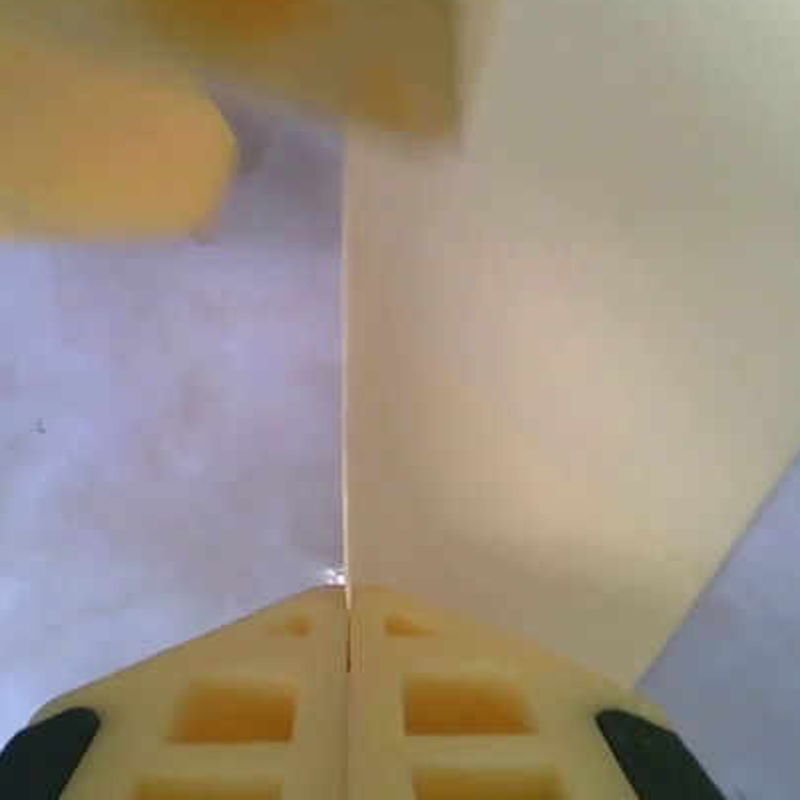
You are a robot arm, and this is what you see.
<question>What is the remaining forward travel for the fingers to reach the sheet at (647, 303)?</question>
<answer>Roughly 0.050 metres.</answer>
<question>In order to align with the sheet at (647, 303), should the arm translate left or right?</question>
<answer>Right.</answer>
